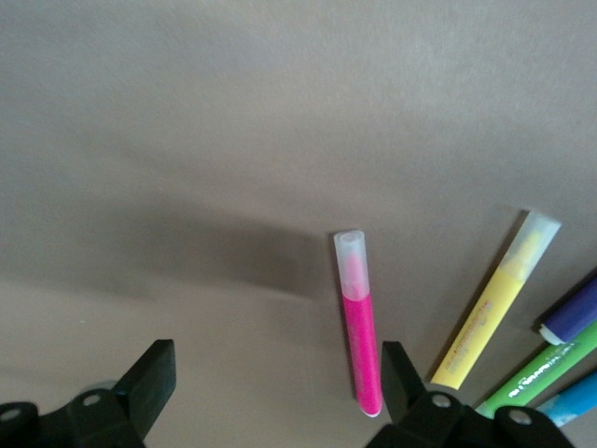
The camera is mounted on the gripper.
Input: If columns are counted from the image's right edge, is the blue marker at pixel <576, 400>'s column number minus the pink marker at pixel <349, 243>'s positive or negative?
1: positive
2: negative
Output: 2: negative
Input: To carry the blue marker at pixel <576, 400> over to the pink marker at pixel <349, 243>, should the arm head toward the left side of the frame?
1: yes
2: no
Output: 1: yes
